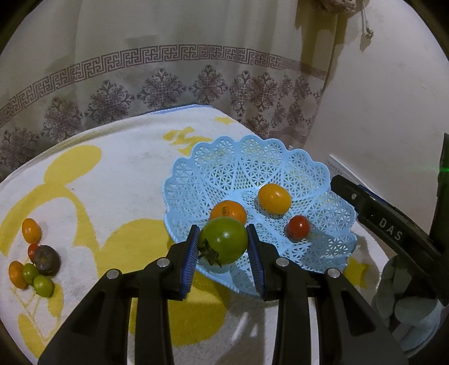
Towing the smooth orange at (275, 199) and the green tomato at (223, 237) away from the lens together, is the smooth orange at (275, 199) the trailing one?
No
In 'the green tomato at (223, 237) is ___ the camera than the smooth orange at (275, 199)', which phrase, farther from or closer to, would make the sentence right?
Closer to
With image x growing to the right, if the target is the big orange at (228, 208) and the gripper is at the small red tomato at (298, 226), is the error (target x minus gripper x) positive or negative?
Negative
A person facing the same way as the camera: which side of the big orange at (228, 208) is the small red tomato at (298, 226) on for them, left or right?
Right
